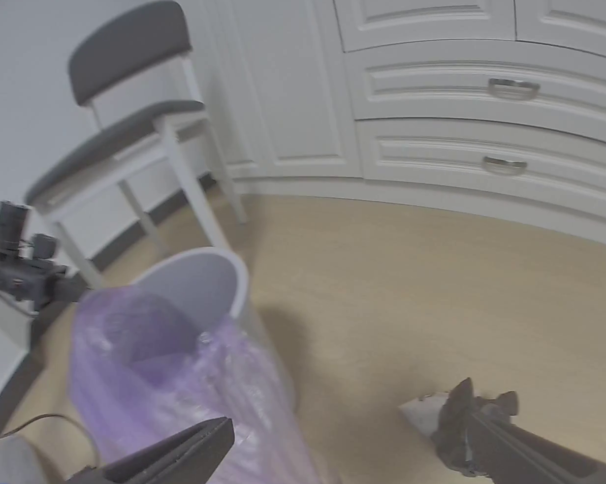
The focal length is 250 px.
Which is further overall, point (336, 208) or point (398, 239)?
point (336, 208)

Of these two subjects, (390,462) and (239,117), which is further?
(239,117)

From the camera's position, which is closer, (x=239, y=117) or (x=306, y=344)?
(x=306, y=344)

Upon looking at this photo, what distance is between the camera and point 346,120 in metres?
0.701

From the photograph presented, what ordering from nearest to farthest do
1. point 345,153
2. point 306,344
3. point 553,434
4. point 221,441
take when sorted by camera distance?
point 221,441 → point 553,434 → point 306,344 → point 345,153

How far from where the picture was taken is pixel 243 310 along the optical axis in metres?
0.220

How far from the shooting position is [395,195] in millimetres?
760

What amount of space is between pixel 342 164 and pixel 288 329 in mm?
544

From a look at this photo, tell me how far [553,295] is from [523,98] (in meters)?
0.420

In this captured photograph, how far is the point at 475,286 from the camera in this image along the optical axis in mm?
432

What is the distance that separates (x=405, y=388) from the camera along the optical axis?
31.9 centimetres

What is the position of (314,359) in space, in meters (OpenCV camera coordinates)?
(0.017, 0.203, 0.413)

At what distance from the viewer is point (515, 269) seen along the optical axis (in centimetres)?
43.2

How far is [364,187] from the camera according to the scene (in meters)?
0.814

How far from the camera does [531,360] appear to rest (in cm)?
27.3

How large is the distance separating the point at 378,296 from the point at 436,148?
0.412 metres

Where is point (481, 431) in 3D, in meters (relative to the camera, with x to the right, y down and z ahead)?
(0.061, 0.064, 0.058)

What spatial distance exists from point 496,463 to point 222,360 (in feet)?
0.589

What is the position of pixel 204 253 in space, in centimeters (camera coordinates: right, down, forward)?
(-12.7, 1.1, 32.6)

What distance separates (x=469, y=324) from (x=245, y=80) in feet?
3.132

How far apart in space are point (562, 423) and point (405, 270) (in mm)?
413

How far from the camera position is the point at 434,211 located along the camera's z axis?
68.8 centimetres

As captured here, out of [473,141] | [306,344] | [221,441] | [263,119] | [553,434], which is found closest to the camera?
[221,441]
